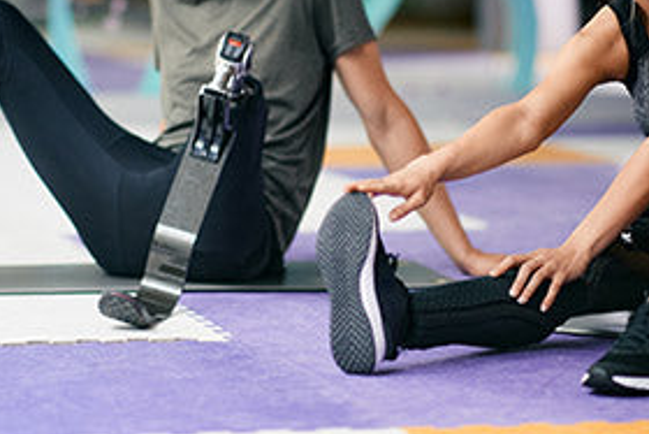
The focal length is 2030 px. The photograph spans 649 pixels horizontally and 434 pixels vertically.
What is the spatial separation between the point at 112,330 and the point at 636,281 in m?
1.12

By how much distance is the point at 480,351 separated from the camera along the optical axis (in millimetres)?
4151

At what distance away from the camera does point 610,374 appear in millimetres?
3640

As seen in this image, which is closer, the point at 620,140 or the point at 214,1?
the point at 214,1

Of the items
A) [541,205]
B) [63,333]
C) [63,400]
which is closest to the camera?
[63,400]

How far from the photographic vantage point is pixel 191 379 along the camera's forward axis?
3845 mm

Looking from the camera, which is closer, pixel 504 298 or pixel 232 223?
pixel 504 298

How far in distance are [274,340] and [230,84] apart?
0.54 m

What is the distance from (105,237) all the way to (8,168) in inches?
137

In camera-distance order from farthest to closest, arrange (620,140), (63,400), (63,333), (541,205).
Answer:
1. (620,140)
2. (541,205)
3. (63,333)
4. (63,400)

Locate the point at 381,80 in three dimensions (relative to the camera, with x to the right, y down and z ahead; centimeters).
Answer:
(13, -32, 479)

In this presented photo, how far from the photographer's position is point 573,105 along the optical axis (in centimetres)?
406

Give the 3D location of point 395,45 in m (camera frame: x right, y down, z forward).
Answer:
(0.66, -1.61, 19.03)

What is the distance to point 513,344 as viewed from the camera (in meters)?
4.09

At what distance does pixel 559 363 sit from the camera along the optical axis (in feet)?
13.1

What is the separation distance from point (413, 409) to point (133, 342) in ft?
2.82

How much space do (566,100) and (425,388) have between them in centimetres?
70

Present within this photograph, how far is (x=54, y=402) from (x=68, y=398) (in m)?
0.05

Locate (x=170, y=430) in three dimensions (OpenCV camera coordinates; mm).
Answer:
(-259, 358, 3415)

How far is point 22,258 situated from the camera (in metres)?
5.59

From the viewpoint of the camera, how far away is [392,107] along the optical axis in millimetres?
4738

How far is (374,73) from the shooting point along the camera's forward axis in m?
4.78

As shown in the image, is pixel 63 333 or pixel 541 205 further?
pixel 541 205
